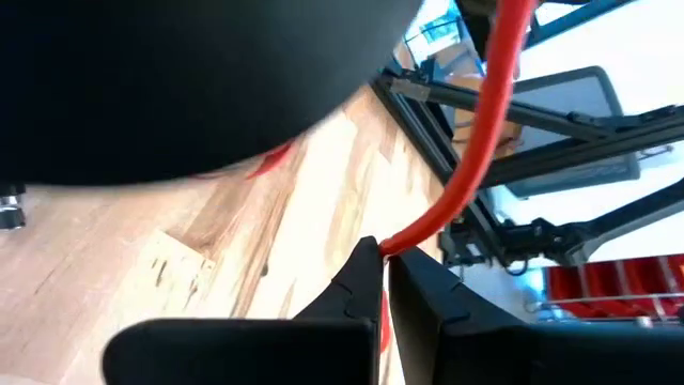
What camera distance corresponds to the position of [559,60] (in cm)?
266.3

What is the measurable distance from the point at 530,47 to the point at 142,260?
339.6cm

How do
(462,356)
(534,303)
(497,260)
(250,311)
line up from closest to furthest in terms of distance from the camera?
(462,356), (250,311), (497,260), (534,303)

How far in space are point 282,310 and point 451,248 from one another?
1.094 feet

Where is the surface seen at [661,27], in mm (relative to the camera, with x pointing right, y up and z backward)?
(2116, 1131, -2300)

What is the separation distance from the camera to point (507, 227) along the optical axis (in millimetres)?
698

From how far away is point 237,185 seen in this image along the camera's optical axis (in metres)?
0.25

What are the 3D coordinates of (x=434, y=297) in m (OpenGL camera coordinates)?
(0.017, -0.019, -0.065)

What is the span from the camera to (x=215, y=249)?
0.733 ft

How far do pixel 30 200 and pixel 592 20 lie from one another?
347.3 centimetres

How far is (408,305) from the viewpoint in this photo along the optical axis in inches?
2.92

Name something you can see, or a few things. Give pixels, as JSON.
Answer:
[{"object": "red cord", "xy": [470, 160]}]

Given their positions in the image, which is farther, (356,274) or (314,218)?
(314,218)

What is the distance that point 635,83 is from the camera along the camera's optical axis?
2.28 m

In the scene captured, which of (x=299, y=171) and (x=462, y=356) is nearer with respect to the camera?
(x=462, y=356)

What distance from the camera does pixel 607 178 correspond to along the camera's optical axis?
1.08 m

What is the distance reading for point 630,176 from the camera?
1045mm

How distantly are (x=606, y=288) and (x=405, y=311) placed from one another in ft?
12.43
